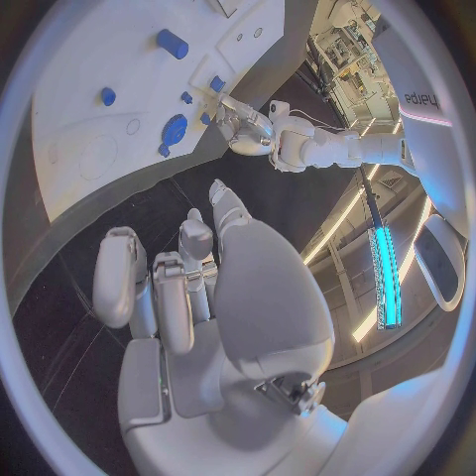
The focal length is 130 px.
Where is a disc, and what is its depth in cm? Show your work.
Pixel: (175, 130)
Endpoints: (164, 145), (184, 116)
Span in pixels = √((184 - 164)² + (145 - 116)²) = 35 px
True span ≈ 6.0 cm
Distance from the camera = focal length × true span / span in pixels = 130 × 6.0 / 35 = 22.3 cm
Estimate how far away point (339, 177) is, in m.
1.121
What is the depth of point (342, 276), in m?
1.968
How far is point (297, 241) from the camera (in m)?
1.286
